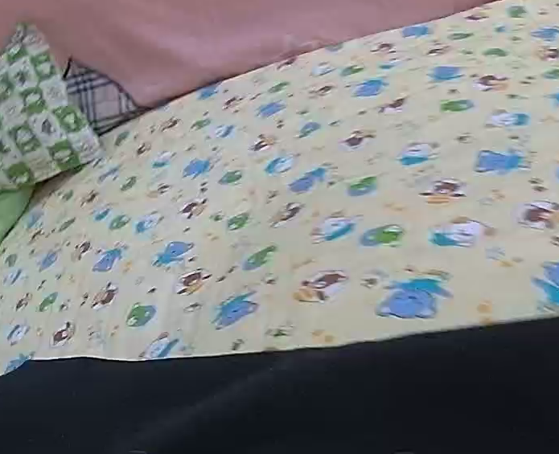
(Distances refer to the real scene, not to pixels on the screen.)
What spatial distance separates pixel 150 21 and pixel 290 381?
57.1cm

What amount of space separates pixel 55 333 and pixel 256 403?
268 millimetres

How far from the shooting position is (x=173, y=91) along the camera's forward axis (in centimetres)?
65.9

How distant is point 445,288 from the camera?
0.22 metres

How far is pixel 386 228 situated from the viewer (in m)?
0.29

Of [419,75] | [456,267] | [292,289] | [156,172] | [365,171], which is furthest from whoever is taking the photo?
[156,172]

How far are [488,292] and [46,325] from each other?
36.2cm

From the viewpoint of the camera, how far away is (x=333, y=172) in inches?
15.39

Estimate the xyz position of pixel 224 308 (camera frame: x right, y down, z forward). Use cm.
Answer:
(-3.5, 5.1, 30.9)

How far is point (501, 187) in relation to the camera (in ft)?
0.91

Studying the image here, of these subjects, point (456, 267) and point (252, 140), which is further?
point (252, 140)

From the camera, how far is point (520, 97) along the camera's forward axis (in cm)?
35.7

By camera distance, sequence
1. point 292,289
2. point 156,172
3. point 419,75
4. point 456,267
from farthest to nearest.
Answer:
point 156,172, point 419,75, point 292,289, point 456,267

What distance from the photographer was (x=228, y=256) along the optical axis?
14.61 inches

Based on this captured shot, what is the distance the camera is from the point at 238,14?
595 mm

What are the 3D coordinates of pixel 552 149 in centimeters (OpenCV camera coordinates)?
(17.8, -5.9, 28.9)

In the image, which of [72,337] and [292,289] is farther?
[72,337]

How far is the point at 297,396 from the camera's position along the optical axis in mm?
180

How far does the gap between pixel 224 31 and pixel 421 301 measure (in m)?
0.50

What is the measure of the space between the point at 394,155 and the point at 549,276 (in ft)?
0.61

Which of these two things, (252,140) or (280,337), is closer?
(280,337)

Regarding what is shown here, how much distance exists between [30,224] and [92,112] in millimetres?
190

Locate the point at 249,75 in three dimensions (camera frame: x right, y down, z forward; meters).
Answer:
(-0.037, -0.200, 0.622)
